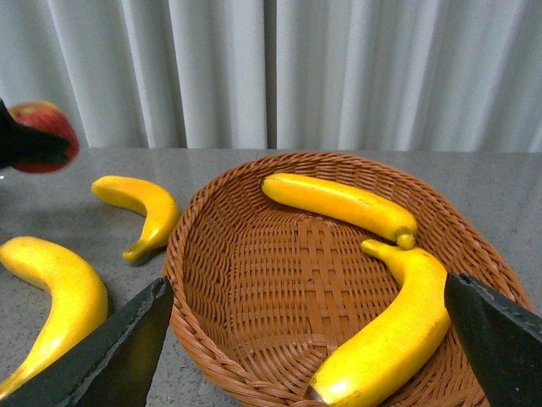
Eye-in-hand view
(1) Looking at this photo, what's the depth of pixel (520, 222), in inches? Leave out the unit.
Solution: 16.2
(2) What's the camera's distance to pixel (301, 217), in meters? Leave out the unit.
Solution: 0.402
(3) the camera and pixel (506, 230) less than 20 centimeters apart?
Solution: no
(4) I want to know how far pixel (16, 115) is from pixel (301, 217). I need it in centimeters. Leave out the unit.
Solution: 29.5
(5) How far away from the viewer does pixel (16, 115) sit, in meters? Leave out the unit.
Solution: 0.293
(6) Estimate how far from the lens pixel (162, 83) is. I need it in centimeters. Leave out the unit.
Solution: 60.0
